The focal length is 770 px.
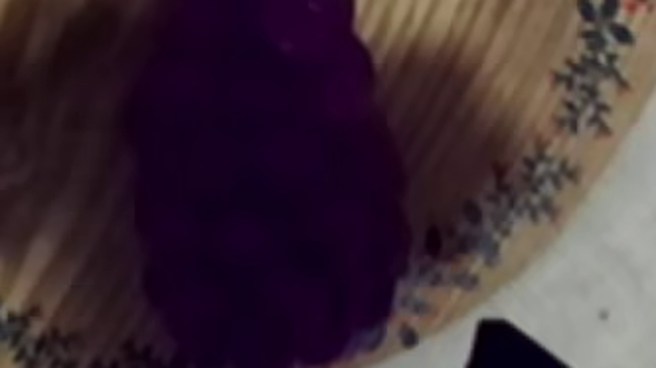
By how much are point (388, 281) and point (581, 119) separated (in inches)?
2.80

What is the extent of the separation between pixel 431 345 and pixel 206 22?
120 mm

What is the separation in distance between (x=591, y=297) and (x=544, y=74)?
7.5 cm

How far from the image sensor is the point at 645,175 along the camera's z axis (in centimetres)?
21.7

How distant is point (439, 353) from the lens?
22.5 centimetres

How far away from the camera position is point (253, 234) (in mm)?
155

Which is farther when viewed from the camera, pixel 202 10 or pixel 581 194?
pixel 581 194

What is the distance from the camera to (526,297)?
0.733ft

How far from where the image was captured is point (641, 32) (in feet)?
0.63

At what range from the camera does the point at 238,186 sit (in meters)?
0.15

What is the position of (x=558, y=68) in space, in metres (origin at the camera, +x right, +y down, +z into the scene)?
(0.061, -0.030, 0.194)

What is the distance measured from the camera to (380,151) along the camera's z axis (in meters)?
0.17

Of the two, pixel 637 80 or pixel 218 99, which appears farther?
pixel 637 80

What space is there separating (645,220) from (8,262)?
0.19m

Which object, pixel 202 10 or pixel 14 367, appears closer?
pixel 202 10

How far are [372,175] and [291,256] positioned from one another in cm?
2.5

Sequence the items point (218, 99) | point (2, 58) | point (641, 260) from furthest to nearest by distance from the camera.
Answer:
point (641, 260) > point (2, 58) > point (218, 99)

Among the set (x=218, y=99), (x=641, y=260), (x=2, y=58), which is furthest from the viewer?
(x=641, y=260)

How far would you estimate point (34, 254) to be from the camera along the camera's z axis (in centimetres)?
19.8

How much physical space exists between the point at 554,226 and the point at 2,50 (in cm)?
15.5

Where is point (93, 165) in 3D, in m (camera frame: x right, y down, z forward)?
(-0.062, -0.005, 0.196)

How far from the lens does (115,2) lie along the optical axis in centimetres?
18.7

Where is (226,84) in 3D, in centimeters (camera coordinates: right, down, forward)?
(-2.1, -2.0, 15.4)
